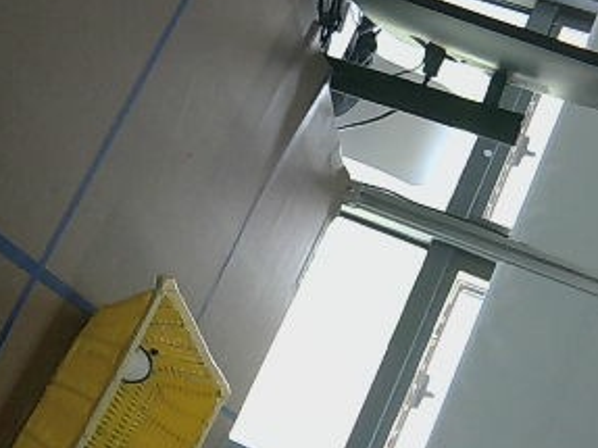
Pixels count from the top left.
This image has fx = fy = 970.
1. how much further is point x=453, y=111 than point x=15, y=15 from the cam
by 69.1 cm
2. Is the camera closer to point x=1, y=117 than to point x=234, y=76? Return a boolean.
true
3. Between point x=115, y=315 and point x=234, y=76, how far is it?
Around 23.0 cm, point to point.
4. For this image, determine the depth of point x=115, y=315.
70.2 cm.
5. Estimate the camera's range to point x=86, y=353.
Close to 68.7 cm.
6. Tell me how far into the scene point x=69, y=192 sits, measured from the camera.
That's 61.7 cm.
